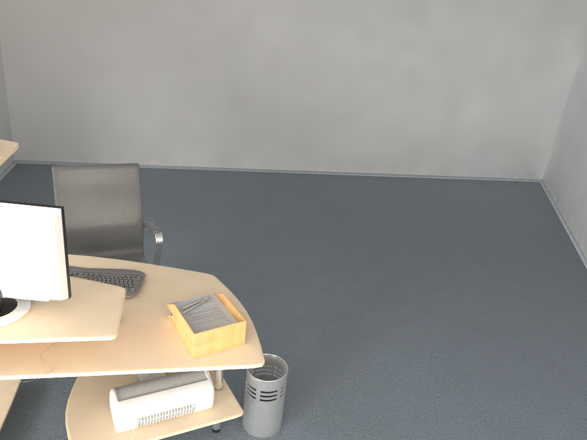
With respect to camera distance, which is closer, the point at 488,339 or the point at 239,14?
the point at 488,339

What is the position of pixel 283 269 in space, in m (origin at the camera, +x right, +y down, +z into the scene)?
(-0.08, 0.41, 4.22)

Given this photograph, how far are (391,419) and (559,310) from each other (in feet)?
6.78

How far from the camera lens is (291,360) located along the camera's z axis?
3170mm

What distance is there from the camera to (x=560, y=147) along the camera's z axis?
22.1 ft

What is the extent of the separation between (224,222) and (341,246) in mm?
1168

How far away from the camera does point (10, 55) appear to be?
17.9 ft

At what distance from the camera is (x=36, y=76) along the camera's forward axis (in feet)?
18.3

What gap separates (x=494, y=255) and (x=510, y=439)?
242 centimetres

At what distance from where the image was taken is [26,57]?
18.0 feet

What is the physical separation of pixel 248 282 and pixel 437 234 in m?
2.23

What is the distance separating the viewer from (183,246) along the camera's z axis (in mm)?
4426

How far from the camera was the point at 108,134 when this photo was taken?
19.6 feet

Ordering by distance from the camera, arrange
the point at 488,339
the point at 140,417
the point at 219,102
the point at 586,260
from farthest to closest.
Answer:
the point at 219,102
the point at 586,260
the point at 488,339
the point at 140,417

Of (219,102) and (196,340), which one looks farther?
(219,102)

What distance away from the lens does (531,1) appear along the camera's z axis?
627cm

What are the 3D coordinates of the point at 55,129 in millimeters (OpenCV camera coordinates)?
(-2734, -1039, 5849)

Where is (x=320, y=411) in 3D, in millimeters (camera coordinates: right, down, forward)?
(147, 1054, 2803)

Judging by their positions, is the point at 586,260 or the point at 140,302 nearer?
the point at 140,302

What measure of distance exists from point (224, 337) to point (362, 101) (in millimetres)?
4908

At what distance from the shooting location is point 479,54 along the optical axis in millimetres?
6421

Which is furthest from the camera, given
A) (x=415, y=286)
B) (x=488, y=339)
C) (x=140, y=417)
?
(x=415, y=286)

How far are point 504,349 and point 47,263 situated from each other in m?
2.97
